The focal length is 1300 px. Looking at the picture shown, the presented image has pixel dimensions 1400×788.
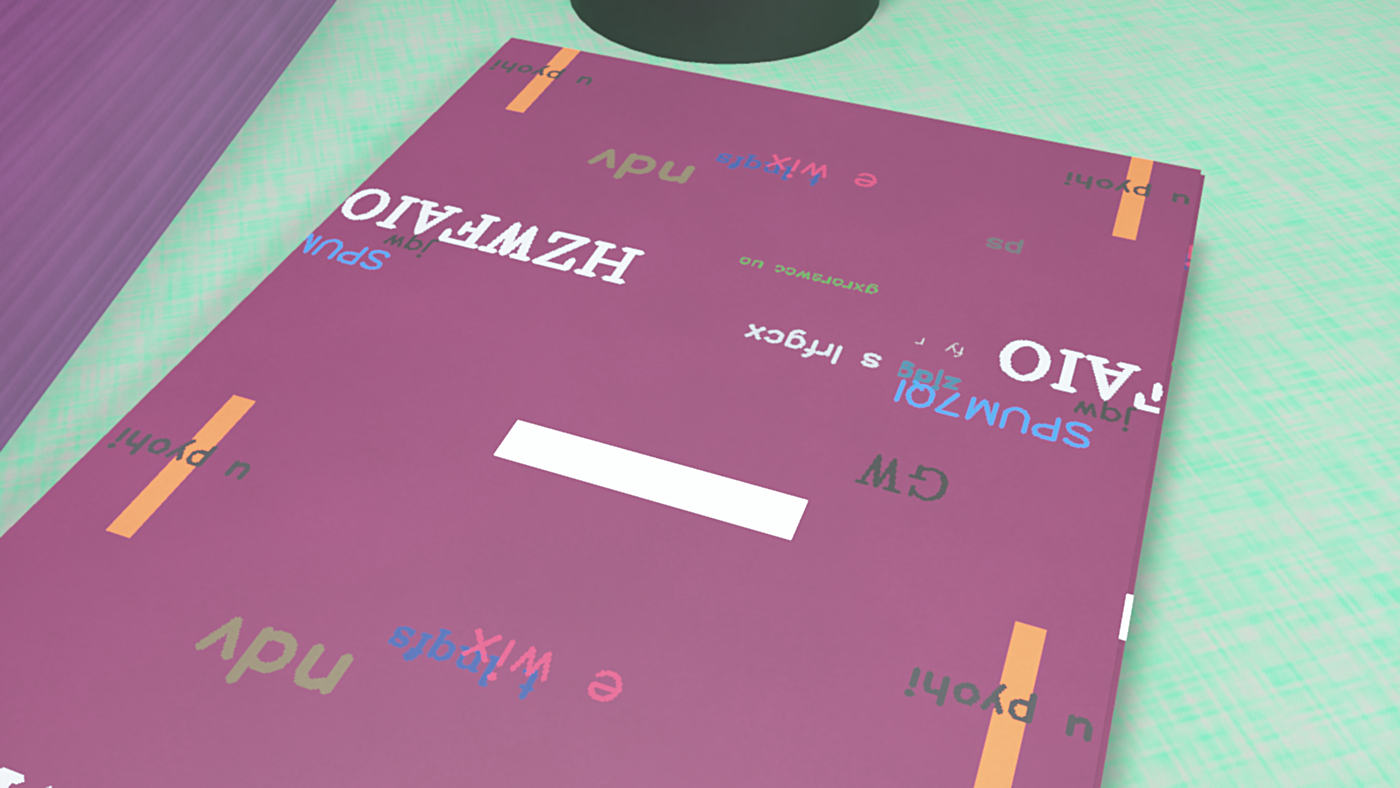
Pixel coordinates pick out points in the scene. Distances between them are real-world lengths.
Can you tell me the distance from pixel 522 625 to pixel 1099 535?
0.084 m

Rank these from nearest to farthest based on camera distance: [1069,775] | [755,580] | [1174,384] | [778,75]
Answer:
[1069,775]
[755,580]
[1174,384]
[778,75]

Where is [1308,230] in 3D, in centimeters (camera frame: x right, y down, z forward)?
(13.2, -3.6, 28.3)

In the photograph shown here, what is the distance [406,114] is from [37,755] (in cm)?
19.3

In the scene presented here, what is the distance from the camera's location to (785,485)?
19.6 centimetres

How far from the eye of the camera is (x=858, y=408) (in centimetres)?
20.9

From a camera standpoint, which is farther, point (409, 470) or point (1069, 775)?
point (409, 470)

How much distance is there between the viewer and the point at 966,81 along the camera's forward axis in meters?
0.330

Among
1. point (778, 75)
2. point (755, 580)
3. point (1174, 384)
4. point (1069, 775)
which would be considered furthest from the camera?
point (778, 75)

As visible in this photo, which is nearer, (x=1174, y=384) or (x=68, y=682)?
(x=68, y=682)

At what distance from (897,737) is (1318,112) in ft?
0.754

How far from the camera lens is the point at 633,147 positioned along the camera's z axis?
26.5 centimetres

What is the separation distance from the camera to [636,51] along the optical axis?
341mm

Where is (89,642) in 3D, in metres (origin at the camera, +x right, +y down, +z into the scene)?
(-0.082, 0.033, 0.175)

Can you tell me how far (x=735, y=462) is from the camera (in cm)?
20.0

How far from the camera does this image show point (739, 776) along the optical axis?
6.31 inches

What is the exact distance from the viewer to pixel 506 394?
0.692 ft

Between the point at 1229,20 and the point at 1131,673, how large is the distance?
0.745ft

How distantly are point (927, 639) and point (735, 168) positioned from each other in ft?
0.385

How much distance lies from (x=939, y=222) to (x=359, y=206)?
0.111 meters

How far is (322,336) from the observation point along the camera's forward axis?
22.1 cm

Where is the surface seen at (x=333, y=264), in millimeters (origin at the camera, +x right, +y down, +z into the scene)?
(-66, -23, 236)
